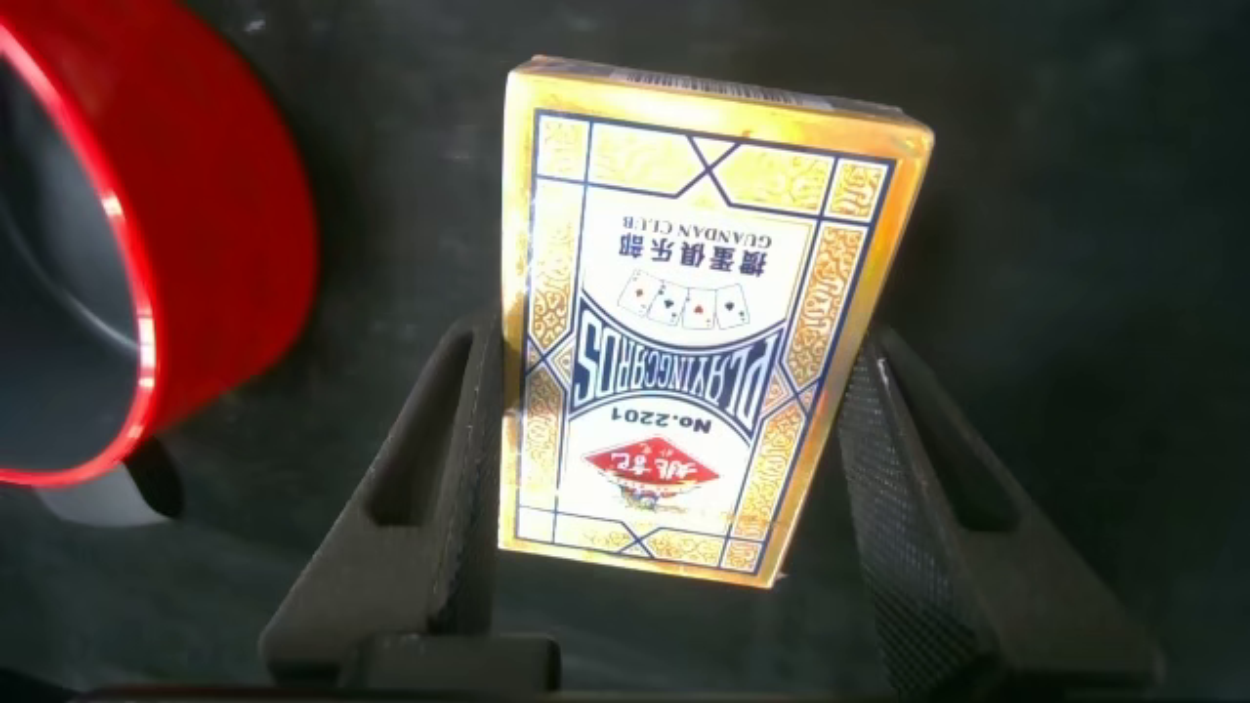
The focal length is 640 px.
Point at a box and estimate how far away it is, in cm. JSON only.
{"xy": [709, 196], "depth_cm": 10.2}
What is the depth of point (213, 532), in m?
0.271
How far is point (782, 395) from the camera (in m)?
0.119
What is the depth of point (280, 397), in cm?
23.2
